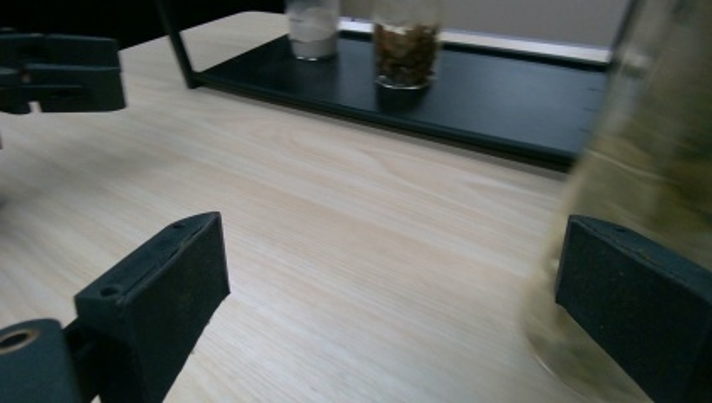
Which has the larger distance to the camera, the spot at column 680, row 326 or the spot at column 387, row 99?
The spot at column 387, row 99.
Which is nearer in depth, the spot at column 417, row 101 or the spot at column 591, row 296?
The spot at column 591, row 296.
distance from the spot at column 417, row 101 to the spot at column 387, row 99?
27 millimetres.
Please give distance of the spot at column 222, row 328 from the spot at column 680, row 326.
164 millimetres.
is the spot at column 222, row 328 closer than 260 millimetres to the camera
Write 1 for yes and 0 for no.
1
